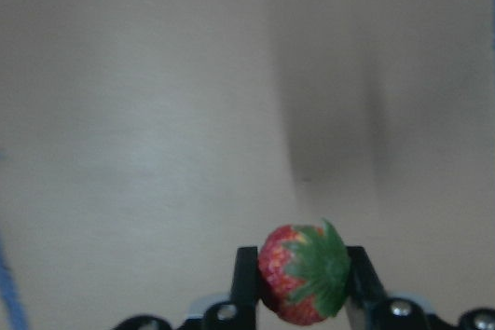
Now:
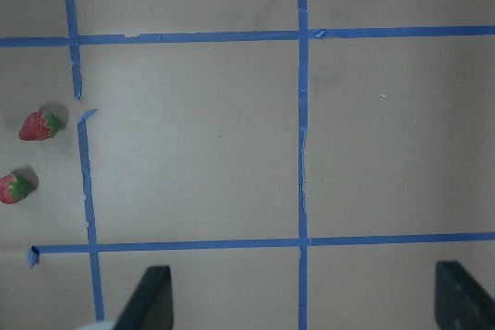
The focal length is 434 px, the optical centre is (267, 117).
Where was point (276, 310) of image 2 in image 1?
out of view
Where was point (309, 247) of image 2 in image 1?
out of view
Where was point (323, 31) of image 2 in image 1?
out of view
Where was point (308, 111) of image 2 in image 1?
out of view
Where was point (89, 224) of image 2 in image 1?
out of view
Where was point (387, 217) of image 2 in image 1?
out of view
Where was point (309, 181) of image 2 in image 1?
out of view
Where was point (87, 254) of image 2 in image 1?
out of view
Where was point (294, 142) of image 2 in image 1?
out of view
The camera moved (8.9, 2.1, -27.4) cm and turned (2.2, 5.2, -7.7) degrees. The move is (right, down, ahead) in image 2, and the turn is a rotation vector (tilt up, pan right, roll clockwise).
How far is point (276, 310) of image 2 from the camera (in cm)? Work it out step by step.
Match in image 1: out of view, so can't triangulate
Estimated depth ~ 52.7 cm
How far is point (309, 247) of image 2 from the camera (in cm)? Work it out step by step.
Match in image 1: out of view, so can't triangulate
Estimated depth ~ 51.1 cm
